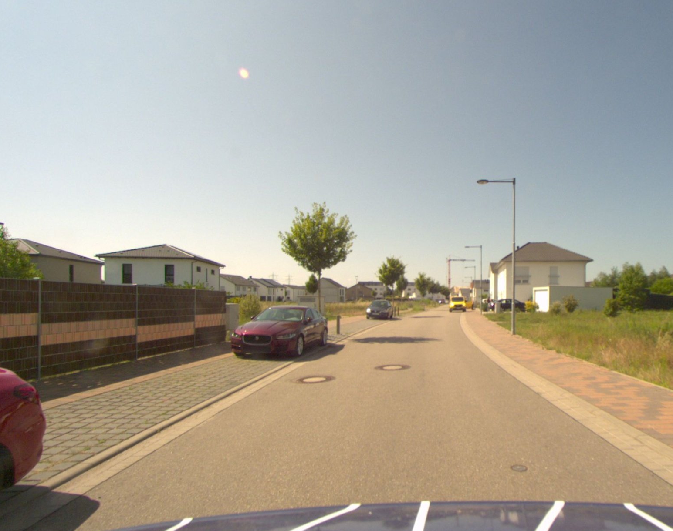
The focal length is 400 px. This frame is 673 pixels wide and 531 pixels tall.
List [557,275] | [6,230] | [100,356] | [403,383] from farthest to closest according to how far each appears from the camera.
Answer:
[557,275] → [6,230] → [100,356] → [403,383]

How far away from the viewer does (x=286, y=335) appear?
11306 mm

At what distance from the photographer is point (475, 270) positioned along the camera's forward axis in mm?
55859

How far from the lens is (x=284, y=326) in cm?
1196

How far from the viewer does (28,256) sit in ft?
72.1

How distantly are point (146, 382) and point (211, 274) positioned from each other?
5040cm

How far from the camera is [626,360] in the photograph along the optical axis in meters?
7.24

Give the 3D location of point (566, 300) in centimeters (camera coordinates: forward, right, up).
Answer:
(3137, 2033, -289)

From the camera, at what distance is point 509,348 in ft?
38.4

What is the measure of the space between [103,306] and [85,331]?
2.33ft

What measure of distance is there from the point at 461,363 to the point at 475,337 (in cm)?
657

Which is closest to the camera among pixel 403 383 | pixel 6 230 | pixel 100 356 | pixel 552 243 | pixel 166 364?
pixel 403 383

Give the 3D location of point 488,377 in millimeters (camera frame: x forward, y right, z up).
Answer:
(7693, 3216, -2336)

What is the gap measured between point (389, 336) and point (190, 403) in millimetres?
11931

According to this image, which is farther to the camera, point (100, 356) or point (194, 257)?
point (194, 257)

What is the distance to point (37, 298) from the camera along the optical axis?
8696 millimetres

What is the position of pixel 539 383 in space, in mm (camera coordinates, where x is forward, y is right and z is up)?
(6756, 3874, -2220)

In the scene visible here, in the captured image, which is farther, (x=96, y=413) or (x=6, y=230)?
(x=6, y=230)

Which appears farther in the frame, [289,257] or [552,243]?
[552,243]

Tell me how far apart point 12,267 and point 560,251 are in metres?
45.4

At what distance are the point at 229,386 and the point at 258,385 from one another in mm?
528

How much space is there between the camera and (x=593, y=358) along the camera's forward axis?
7.82 m

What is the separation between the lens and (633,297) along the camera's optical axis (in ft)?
95.3
